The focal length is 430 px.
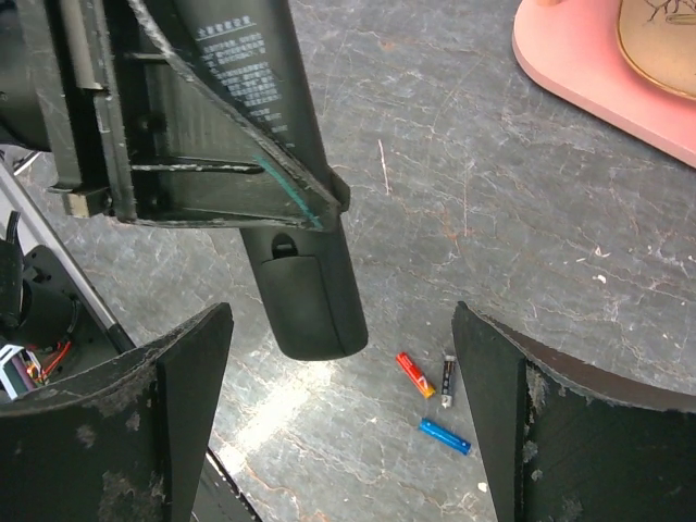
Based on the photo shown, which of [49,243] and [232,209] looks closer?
[232,209]

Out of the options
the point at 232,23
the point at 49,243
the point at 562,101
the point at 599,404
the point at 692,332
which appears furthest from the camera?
the point at 49,243

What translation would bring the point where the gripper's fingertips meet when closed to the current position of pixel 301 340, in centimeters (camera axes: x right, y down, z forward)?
(-1.9, 1.9, 5.1)

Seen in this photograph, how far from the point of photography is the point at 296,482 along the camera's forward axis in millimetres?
357

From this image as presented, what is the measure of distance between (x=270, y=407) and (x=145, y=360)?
0.31 meters

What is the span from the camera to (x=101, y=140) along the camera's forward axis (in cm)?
15.8

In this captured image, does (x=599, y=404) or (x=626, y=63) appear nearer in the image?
(x=599, y=404)

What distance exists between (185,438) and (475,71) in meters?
0.48

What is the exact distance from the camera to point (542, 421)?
8.4 centimetres

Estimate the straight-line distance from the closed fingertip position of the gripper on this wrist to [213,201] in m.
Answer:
0.07

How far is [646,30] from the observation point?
40.1cm

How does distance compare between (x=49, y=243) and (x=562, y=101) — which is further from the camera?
(x=49, y=243)

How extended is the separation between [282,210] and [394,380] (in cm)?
24.6

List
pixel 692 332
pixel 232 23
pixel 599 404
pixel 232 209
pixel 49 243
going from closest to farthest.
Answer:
1. pixel 599 404
2. pixel 232 23
3. pixel 232 209
4. pixel 692 332
5. pixel 49 243

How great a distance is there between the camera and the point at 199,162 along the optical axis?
6.41 inches

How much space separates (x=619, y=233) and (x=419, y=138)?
0.695 feet

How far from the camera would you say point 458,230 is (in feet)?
1.34

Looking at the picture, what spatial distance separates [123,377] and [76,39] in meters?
0.12

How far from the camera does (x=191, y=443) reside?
11.1cm

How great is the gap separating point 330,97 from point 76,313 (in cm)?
36.3

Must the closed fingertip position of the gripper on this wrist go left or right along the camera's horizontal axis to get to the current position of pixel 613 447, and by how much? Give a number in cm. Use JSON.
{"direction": "right", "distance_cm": 4.2}

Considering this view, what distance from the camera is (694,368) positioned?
33.3 centimetres

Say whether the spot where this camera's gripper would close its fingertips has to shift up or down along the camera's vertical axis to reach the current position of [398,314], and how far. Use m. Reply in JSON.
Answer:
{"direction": "down", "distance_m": 0.031}

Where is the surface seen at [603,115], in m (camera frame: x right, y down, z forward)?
(0.248, -0.141, 0.405)

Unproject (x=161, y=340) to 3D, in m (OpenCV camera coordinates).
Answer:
(-0.047, 0.020, 0.109)

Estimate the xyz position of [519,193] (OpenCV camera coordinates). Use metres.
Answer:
(0.168, -0.066, 0.411)

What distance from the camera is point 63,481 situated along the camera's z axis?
2.43 inches
